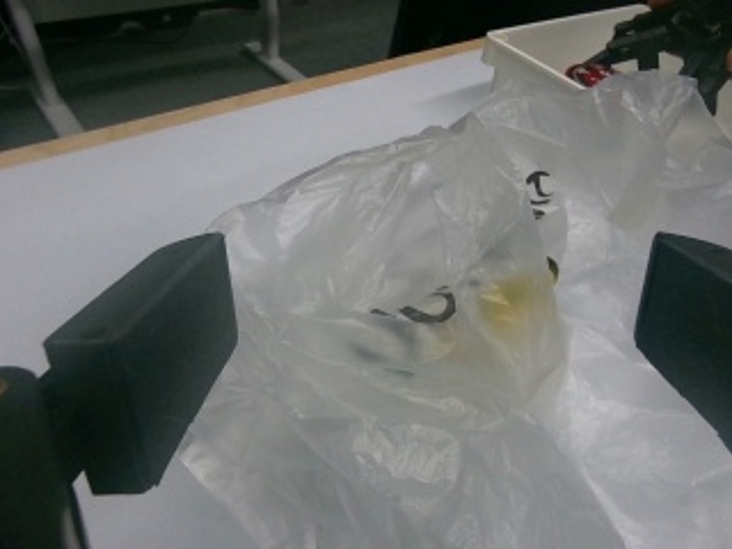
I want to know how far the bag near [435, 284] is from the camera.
20.0 centimeters
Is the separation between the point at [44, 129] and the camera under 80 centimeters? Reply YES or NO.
NO
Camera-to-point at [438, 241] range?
20.4 centimeters
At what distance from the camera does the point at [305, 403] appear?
14.2 centimeters
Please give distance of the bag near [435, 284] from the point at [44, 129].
166.6 centimeters
